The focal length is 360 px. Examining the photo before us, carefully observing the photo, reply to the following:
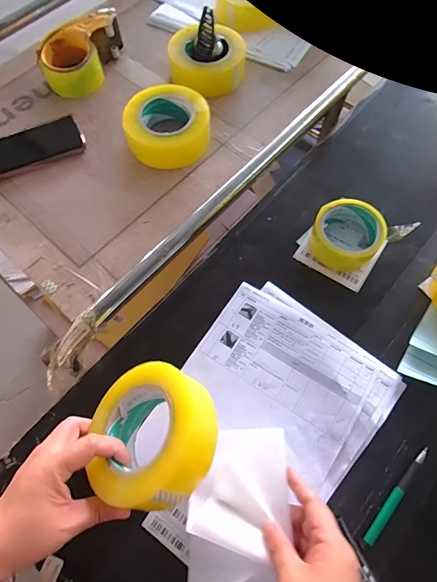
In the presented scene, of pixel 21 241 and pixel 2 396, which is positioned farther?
pixel 2 396

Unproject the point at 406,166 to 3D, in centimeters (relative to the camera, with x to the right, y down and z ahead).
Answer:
(31.4, -20.8, 60.0)

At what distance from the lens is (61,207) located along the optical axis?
522 mm

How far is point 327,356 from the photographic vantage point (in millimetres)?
456

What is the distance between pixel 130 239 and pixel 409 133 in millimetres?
522

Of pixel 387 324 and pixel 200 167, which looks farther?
pixel 200 167

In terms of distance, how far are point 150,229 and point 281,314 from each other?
0.22 m

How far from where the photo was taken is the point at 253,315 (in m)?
0.49

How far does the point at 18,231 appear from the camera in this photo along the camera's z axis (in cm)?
51.0

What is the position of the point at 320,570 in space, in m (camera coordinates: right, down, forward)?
(0.082, 0.225, 0.290)

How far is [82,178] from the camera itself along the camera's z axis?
54.0cm

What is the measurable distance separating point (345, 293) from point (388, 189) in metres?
0.20

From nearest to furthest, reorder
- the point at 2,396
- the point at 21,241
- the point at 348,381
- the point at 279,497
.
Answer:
the point at 279,497
the point at 348,381
the point at 21,241
the point at 2,396

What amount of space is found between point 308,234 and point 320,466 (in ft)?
1.04

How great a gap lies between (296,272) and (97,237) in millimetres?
288

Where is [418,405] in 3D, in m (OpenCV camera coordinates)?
(0.243, 0.139, 0.436)

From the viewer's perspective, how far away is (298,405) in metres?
0.44

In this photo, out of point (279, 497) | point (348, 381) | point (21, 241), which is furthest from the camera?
point (21, 241)

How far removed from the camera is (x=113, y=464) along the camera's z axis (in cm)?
33.4

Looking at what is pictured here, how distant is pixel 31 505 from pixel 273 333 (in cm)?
31.5

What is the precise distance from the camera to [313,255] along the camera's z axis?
20.78 inches

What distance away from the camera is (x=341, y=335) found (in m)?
0.47

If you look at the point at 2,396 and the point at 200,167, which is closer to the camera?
the point at 200,167
